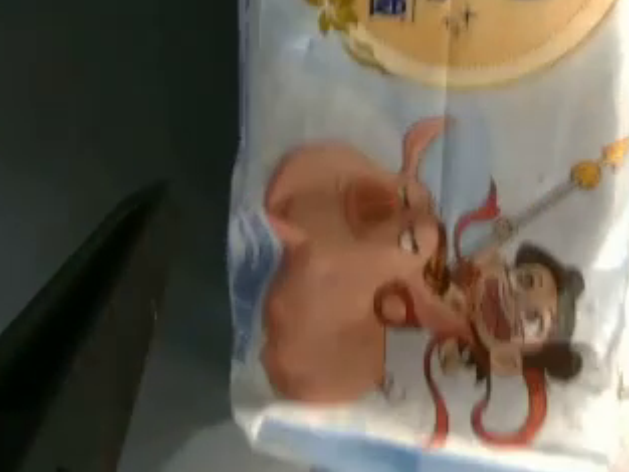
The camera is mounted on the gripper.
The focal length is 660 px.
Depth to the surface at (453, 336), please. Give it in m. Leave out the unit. 0.116
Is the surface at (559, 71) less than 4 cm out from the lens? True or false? false
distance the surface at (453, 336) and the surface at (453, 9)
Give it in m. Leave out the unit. 0.057
